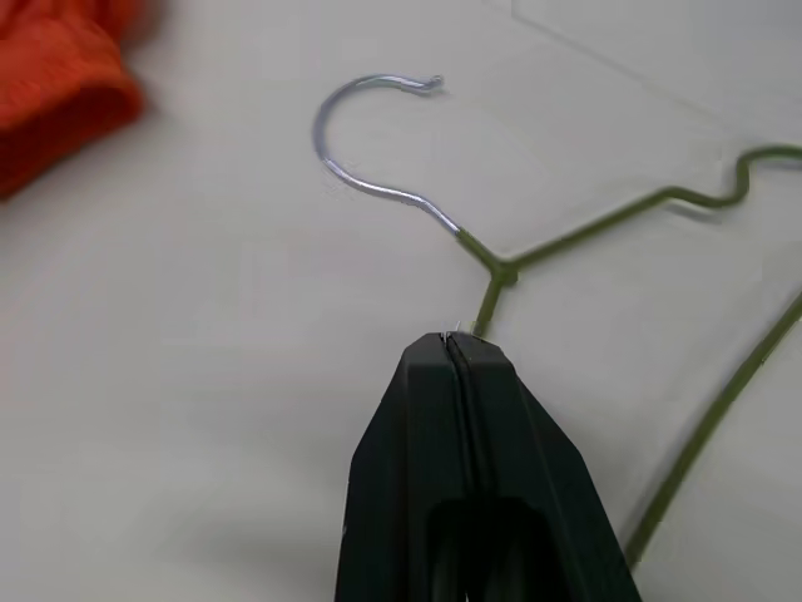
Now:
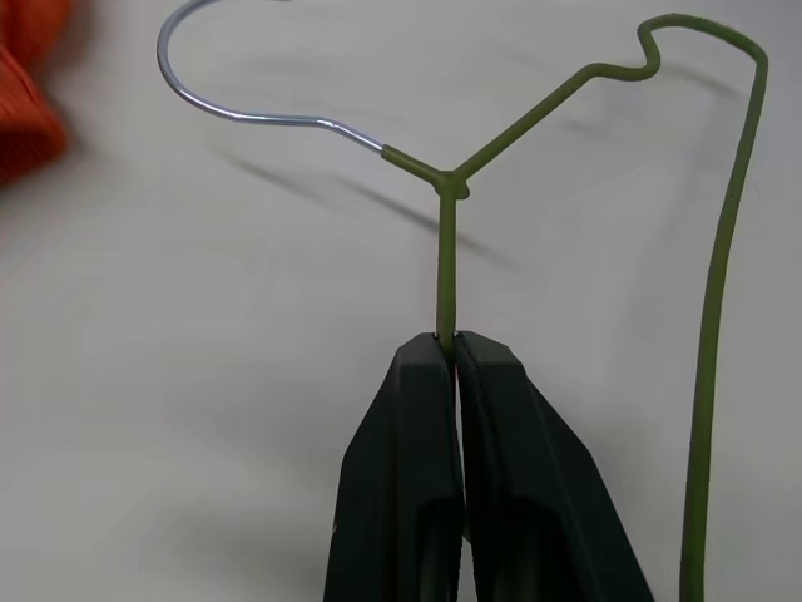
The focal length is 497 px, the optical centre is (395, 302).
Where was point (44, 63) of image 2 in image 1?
[124, 39]
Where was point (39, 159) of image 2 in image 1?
[119, 122]
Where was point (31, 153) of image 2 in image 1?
[113, 115]
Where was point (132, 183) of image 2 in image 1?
[199, 143]
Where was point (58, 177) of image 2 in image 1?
[135, 137]
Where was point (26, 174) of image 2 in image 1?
[108, 135]
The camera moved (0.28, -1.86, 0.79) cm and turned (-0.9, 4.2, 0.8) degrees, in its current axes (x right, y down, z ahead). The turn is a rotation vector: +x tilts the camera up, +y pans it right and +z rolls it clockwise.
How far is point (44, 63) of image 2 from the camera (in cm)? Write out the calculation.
Match in image 1: (124, 39)
Lens distortion: small
With the camera's turn undone = (124, 39) rotated by (0.9, -4.2, -0.8) degrees = (68, 21)
Parallax in y = 21 − 63 = -42 px
Pixels from centre = 21 − 302 = -281 px
Depth = (focal length × move down − pixels from centre × move ahead) ÷ parallax = (497 × (-1.86) − (-281) × 0.79) ÷ (-42) = (-924.42 − (-221.99)) ÷ (-42) = -702.43 ÷ (-42) = 16.7 cm
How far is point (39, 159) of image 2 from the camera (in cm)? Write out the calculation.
Match in image 1: (119, 122)
Lens distortion: small
With the camera's turn undone = (119, 122) rotated by (0.9, -4.2, -0.8) degrees = (65, 109)
Parallax in y = 109 − 159 = -50 px
Pixels from centre = 109 − 302 = -193 px
Depth = (focal length × move down − pixels from centre × move ahead) ÷ parallax = (497 × (-1.86) − (-193) × 0.79) ÷ (-50) = (-924.42 − (-152.47)) ÷ (-50) = -771.95 ÷ (-50) = 15.4 cm
